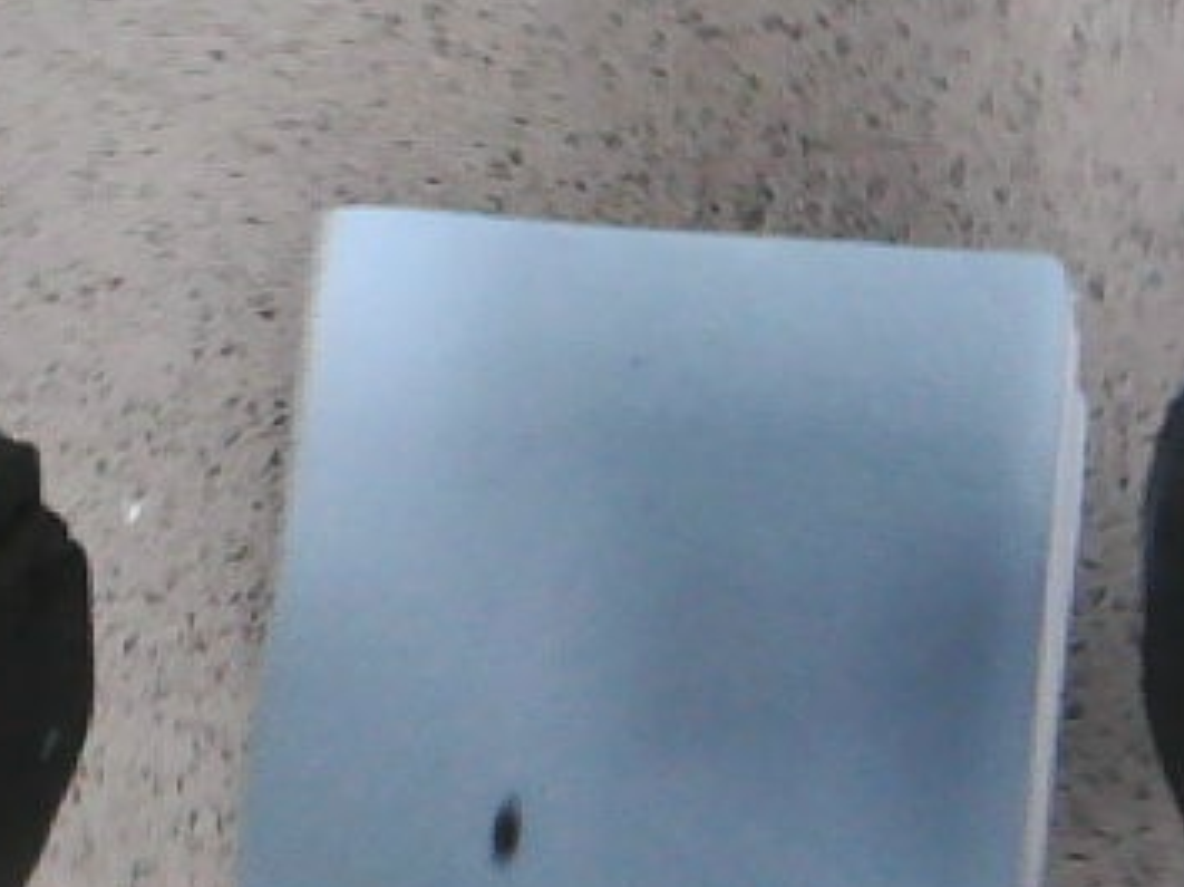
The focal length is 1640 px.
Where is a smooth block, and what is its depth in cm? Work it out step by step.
Pixel: (660, 717)
Edges: (280, 599), (1054, 685)
Span in the image = √((1054 - 280)² + (685 - 599)²) = 779 px
Actual span ≈ 5.7 cm
Distance from the camera = focal length × actual span / span in the image = 1640 × 5.7 / 779 = 12.0 cm
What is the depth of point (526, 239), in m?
0.12
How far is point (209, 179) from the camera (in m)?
0.27
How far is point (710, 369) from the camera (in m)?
0.12
